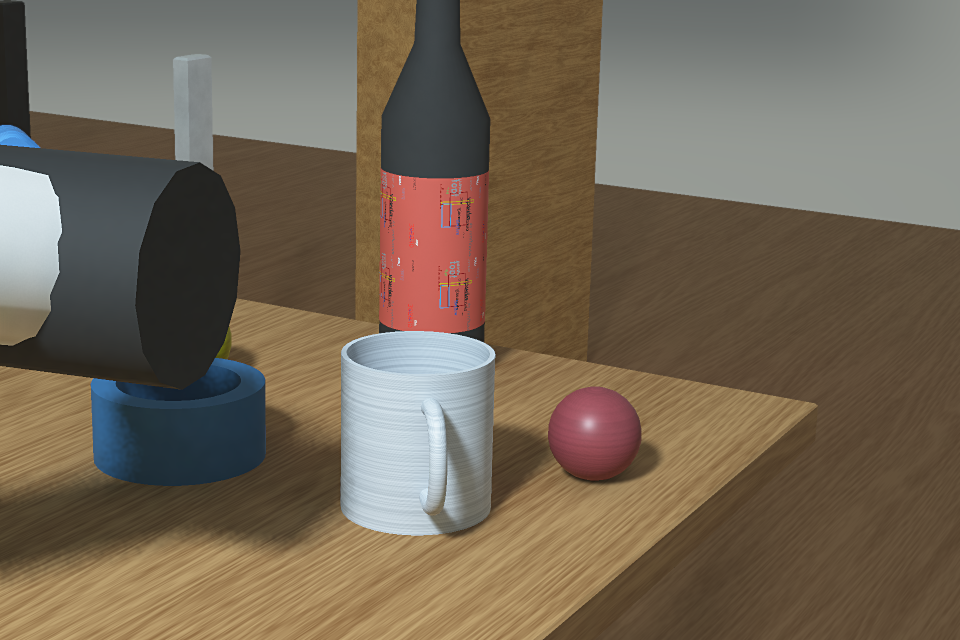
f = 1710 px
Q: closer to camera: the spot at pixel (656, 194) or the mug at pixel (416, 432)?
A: The mug at pixel (416, 432).
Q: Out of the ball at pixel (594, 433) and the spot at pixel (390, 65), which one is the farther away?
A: The spot at pixel (390, 65).
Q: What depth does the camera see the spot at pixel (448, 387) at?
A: 36.6 inches.
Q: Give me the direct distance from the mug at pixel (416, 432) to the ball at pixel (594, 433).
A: 5.0 inches.
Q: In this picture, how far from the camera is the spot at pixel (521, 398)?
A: 46.7 inches.
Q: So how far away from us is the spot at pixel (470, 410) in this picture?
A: 37.0 inches.
